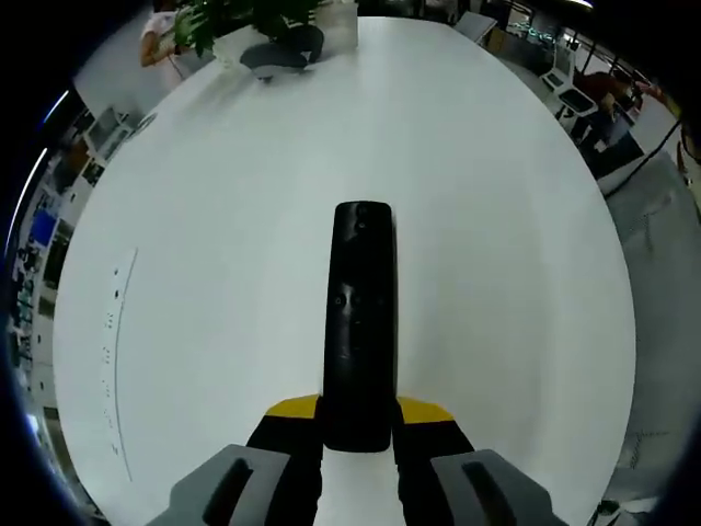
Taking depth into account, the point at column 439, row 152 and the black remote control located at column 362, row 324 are 16.7cm apart.
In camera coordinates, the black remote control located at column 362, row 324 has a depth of 11.9cm.
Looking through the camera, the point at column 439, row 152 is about 18.0cm away.
